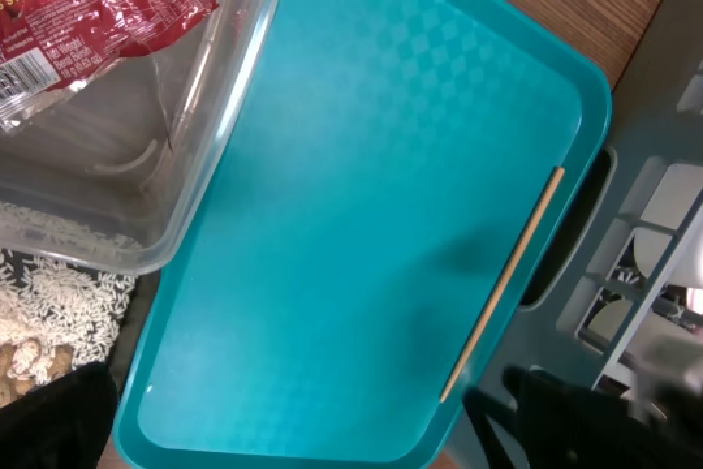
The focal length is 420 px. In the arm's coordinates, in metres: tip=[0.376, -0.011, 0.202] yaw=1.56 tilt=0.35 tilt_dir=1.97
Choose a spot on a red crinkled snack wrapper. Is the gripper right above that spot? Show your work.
Red crinkled snack wrapper: at (11, 47)
Spot straight below the gripper: (215, 193)
Offset right in the picture ≈ -0.093 m
Offset up in the picture ≈ 0.083 m
Picture right, in the arm's axes = (cos(yaw), sin(yaw)) = (cos(1.56), sin(1.56)) = (0.011, 1.000)
Picture up, in the arm's axes = (-sin(yaw), cos(yaw)) = (-1.000, 0.011)
Move = offset right · picture right + offset up · picture up = -0.093 · (0.011, 1.000) + 0.083 · (-1.000, 0.011) = (-0.084, -0.092) m
Goal = tip + move = (0.376, -0.011) + (-0.084, -0.092) = (0.292, -0.103) m
Distance to move = √((-0.084)² + (-0.092)²) = 0.125 m
Lined up (within 0.02 m)? 0.125 ≥ 0.02, so no
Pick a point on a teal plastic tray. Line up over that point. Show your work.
Teal plastic tray: at (422, 108)
Spot straight below the gripper: (215, 193)
Offset right in the picture ≈ 0.151 m
Offset up in the picture ≈ 0.055 m
Picture right, in the arm's axes = (cos(yaw), sin(yaw)) = (cos(1.56), sin(1.56)) = (0.011, 1.000)
Picture up, in the arm's axes = (-sin(yaw), cos(yaw)) = (-1.000, 0.011)
Move = offset right · picture right + offset up · picture up = 0.151 · (0.011, 1.000) + 0.055 · (-1.000, 0.011) = (-0.053, 0.152) m
Goal = tip + move = (0.376, -0.011) + (-0.053, 0.152) = (0.323, 0.141) m
Distance to move = √((-0.053)² + 0.152²) = 0.161 m
Lined up to begin with (within 0.02 m)? 0.161 ≥ 0.02, so no
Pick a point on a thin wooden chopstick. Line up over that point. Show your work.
Thin wooden chopstick: at (557, 175)
Spot straight below the gripper: (215, 193)
Offset right in the picture ≈ 0.289 m
Offset up in the picture ≈ 0.001 m
Picture right, in the arm's axes = (cos(yaw), sin(yaw)) = (cos(1.56), sin(1.56)) = (0.011, 1.000)
Picture up, in the arm's axes = (-sin(yaw), cos(yaw)) = (-1.000, 0.011)
Move = offset right · picture right + offset up · picture up = 0.289 · (0.011, 1.000) + 0.001 · (-1.000, 0.011) = (0.002, 0.289) m
Goal = tip + move = (0.376, -0.011) + (0.002, 0.289) = (0.378, 0.278) m
Distance to move = √(0.002² + 0.289²) = 0.289 m
Lined up to begin with (within 0.02 m)? 0.289 ≥ 0.02, so no
